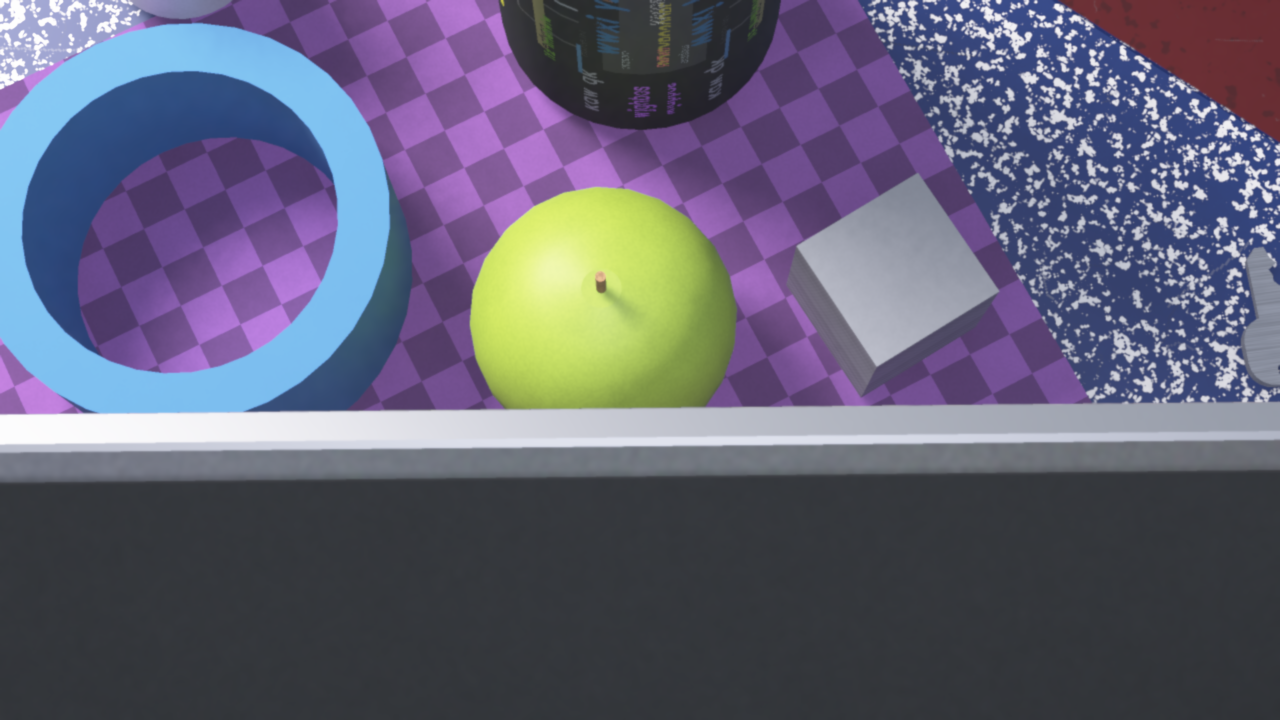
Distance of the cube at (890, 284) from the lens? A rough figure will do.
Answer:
About 0.48 meters from the camera.
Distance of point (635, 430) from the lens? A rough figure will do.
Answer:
About 0.32 meters from the camera.
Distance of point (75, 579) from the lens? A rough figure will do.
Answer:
About 0.34 meters from the camera.
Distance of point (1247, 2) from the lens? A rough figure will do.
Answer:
About 1.26 meters from the camera.
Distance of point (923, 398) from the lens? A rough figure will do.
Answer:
About 0.51 meters from the camera.
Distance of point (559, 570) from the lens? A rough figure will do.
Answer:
About 0.34 meters from the camera.
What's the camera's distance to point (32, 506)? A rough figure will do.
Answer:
Somewhere near 0.33 meters.
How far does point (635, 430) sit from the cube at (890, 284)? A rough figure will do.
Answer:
~0.17 meters
